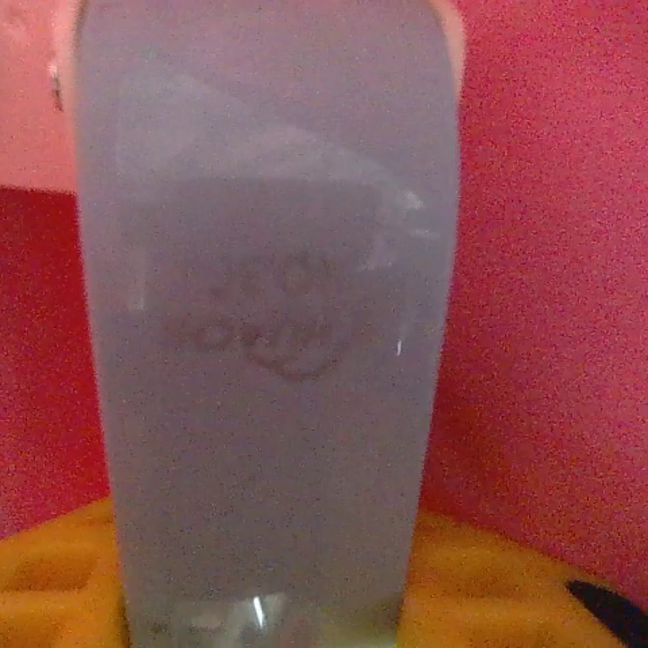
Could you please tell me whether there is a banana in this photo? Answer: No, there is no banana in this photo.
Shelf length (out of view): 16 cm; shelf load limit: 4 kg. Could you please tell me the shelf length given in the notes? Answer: The shelf length is given as 16 cm.
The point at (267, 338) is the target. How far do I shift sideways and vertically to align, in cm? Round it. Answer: 0 cm to the right and 5 cm up should do it.
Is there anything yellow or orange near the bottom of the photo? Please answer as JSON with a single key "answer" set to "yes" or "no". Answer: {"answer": "yes"}
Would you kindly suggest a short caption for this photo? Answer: Pale translucent object against a red and pink background
